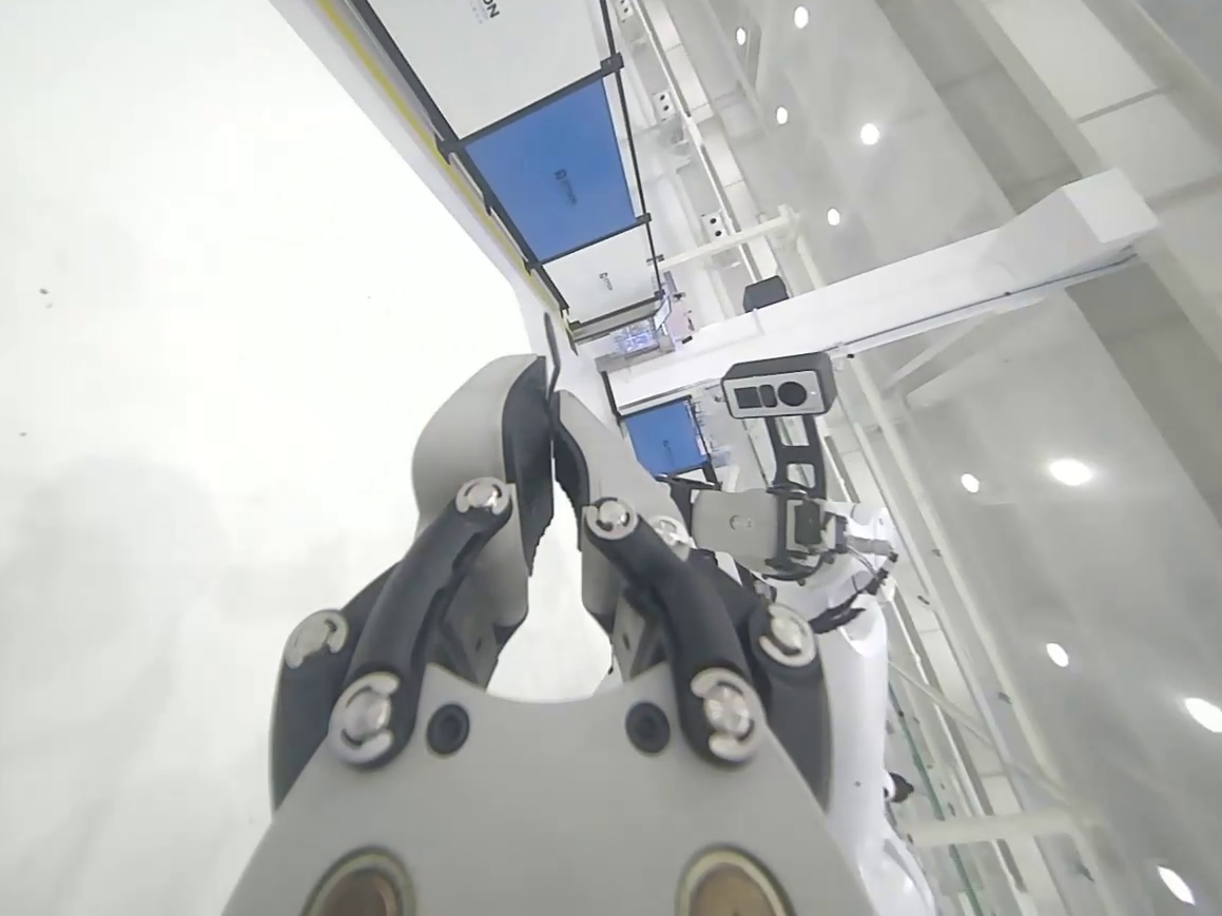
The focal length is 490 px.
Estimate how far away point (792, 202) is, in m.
4.765
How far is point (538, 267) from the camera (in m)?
3.235
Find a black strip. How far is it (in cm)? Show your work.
Pixel: (612, 63)
Edge pixels: (460, 148), (621, 59)
Apparent size = √((621 − 460)² + (148 − 59)²) = 184 px
Physical size ≈ 81.1 cm
Distance from the camera = focal length × physical size ÷ apparent size = 490 × 81.1 ÷ 184 = 216.0 cm
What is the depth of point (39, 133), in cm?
16.9
